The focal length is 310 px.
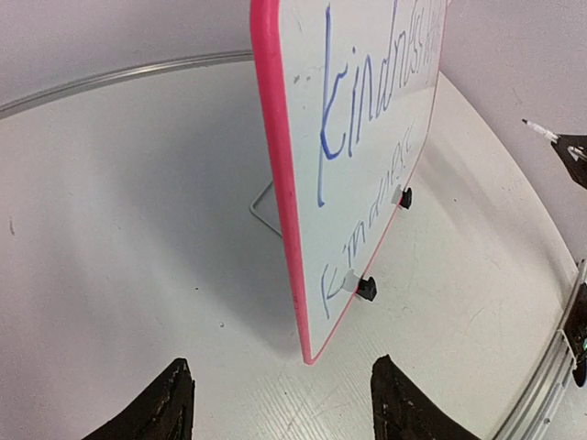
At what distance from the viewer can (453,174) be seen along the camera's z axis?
0.503 m

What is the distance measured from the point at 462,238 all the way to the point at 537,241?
262mm

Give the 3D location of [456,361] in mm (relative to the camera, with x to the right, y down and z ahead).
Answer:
(219, 188, 330)

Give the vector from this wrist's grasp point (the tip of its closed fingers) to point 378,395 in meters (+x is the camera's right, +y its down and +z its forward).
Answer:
(0.029, 0.005, -0.009)

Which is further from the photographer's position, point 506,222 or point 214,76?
point 506,222

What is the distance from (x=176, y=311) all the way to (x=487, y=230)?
19.45 inches

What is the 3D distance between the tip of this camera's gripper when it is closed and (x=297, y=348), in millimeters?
214

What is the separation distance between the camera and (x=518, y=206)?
0.537 metres

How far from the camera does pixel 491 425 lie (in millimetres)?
295

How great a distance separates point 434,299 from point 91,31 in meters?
0.609

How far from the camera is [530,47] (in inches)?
20.05

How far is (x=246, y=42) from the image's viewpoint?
0.514 meters

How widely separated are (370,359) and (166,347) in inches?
8.26

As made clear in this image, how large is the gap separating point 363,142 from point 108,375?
0.282m

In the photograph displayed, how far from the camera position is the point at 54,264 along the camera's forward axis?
0.256 metres

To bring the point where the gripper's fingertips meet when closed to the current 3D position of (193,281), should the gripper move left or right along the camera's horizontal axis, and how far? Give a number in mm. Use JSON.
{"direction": "left", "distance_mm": 91}

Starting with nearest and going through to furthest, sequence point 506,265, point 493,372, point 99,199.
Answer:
point 99,199 < point 493,372 < point 506,265

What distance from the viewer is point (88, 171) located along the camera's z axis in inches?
12.40

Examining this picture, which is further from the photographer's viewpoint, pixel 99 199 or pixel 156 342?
pixel 99 199

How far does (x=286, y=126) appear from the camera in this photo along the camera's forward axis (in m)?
0.084

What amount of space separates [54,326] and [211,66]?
434 millimetres

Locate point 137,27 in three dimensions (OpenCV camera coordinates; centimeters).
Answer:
(-22.5, -28.4, 38.0)

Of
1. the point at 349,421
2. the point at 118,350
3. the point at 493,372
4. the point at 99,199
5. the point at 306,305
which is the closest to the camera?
the point at 306,305

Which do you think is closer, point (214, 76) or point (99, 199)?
point (99, 199)

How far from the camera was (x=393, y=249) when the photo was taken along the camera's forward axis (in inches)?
15.06

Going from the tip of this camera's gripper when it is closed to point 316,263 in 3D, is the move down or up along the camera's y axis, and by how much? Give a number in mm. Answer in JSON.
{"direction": "up", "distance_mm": 28}

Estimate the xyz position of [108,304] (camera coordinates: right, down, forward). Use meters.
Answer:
(-0.169, 0.086, 0.258)
